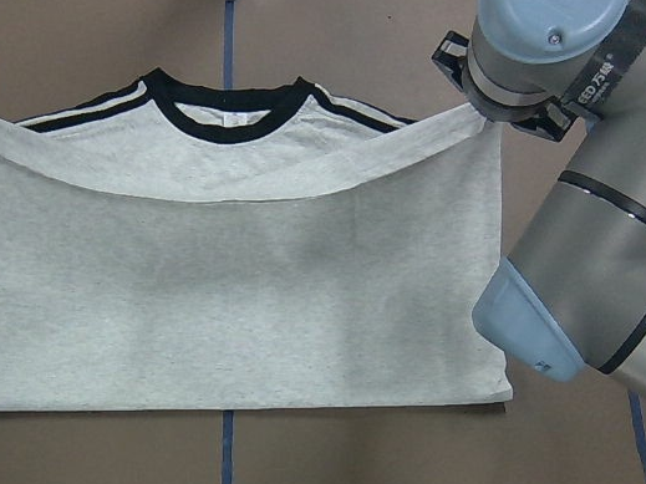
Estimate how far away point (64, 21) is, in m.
1.013
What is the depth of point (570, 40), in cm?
47.5
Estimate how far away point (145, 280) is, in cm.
88.4
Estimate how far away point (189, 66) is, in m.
0.985
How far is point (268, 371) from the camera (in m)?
0.857
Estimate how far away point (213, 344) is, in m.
0.861
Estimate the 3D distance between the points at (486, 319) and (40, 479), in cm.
46.4
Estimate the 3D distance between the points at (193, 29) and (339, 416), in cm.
49.6
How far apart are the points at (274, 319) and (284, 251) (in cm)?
7.1
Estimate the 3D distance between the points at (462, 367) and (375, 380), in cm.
8.7
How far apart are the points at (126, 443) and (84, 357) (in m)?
0.097
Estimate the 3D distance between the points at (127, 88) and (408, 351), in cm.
43.4
